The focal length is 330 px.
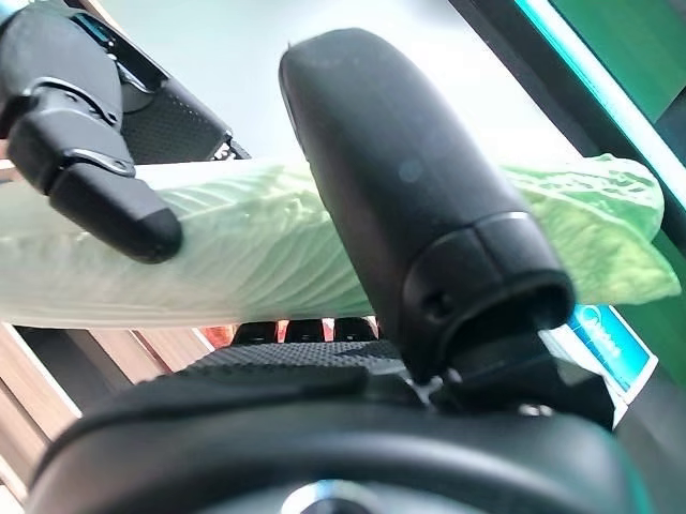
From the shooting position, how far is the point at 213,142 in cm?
21.0

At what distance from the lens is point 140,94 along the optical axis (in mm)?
187

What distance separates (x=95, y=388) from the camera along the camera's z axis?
42.9cm

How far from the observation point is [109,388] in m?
0.435

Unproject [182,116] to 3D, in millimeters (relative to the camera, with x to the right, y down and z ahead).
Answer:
(-95, -84, 200)

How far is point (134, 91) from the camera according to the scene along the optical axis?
18.5 cm

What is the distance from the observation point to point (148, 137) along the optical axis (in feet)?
0.643

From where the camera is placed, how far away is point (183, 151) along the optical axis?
20.7cm

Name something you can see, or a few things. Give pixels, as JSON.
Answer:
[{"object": "leaves", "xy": [245, 257]}]

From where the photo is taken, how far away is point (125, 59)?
178mm
